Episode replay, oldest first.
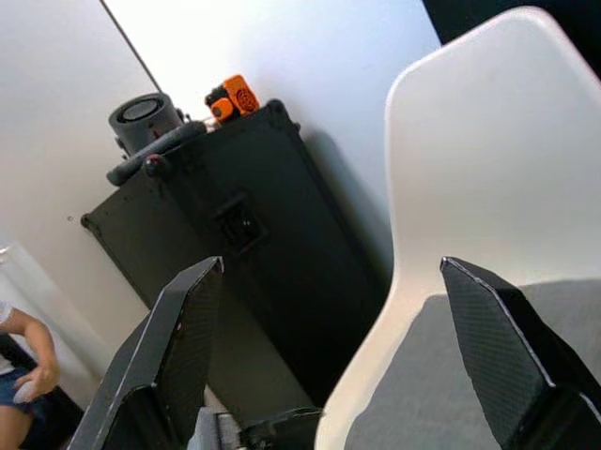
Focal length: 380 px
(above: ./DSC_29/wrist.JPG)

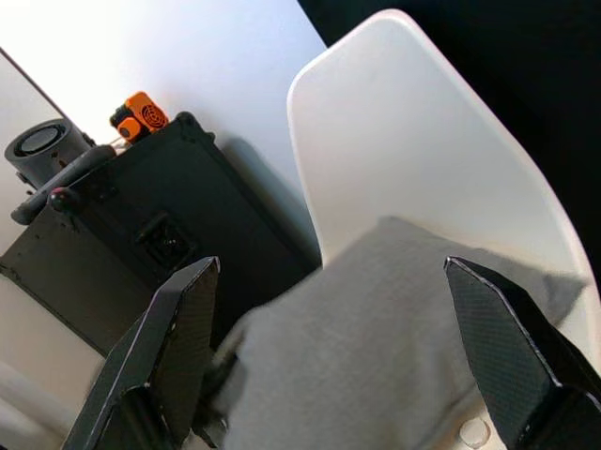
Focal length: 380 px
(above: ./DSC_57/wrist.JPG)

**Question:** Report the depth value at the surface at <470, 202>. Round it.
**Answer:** 19 in

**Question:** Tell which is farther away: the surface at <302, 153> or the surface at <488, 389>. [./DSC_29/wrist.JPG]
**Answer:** The surface at <302, 153>

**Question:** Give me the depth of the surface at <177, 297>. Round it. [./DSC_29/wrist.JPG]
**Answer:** 3 in

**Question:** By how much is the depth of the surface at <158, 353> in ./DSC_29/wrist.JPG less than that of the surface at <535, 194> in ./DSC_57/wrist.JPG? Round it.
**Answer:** 14 in

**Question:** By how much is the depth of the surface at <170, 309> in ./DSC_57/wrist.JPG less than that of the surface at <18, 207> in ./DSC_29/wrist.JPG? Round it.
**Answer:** 30 in

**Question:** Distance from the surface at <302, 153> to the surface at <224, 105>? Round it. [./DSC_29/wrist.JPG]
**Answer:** 8 in

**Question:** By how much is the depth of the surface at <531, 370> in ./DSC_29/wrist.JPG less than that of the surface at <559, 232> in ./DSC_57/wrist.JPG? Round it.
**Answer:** 13 in

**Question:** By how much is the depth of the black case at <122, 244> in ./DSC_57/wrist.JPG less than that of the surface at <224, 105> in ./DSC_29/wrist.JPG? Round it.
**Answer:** 6 in

